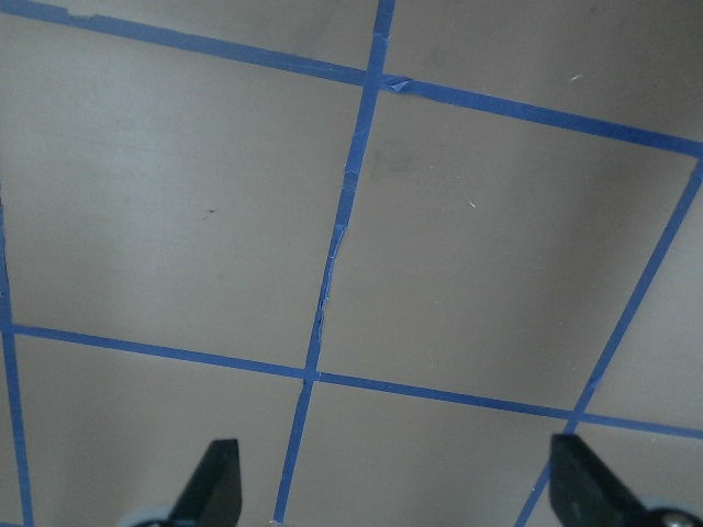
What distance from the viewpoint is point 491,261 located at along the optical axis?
38.0 cm

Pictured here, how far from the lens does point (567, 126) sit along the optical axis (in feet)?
1.107

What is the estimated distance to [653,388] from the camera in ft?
1.420

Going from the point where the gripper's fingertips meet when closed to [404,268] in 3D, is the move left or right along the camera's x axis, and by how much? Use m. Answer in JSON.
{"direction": "right", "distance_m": 0.026}

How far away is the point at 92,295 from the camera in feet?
1.280

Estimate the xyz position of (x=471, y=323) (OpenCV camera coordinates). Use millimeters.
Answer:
(94, 46, 404)

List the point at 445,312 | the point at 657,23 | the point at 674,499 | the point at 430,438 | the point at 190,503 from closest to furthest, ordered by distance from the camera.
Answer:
the point at 190,503, the point at 657,23, the point at 445,312, the point at 430,438, the point at 674,499

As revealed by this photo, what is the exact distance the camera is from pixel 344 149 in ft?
1.125

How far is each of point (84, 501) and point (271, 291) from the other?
0.302 meters

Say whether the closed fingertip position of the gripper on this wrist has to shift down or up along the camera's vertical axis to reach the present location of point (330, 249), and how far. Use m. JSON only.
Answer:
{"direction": "up", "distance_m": 0.069}

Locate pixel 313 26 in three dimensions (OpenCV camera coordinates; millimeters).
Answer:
(-24, -145, 310)

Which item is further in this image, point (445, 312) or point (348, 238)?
point (445, 312)

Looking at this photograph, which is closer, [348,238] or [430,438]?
[348,238]

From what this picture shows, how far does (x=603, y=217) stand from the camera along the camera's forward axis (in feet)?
1.199

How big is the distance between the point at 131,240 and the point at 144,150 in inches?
2.72

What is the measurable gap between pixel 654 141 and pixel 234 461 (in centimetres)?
33.8

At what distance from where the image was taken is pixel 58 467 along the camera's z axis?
46.8 cm

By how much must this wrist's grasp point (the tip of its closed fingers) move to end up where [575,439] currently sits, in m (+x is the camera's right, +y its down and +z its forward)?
(0.049, -0.010, -0.020)

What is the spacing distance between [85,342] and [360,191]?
25.4cm

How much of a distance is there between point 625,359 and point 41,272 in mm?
466

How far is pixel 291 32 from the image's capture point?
31.1 centimetres

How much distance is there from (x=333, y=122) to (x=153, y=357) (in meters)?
0.240

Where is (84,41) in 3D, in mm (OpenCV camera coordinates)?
(-166, -138, 312)

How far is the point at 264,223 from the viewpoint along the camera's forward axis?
1.200ft

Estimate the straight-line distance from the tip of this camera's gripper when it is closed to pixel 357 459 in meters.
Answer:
0.329

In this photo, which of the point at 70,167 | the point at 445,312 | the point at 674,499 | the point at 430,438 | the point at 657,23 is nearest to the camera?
the point at 657,23

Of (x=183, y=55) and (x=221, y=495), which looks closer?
(x=221, y=495)
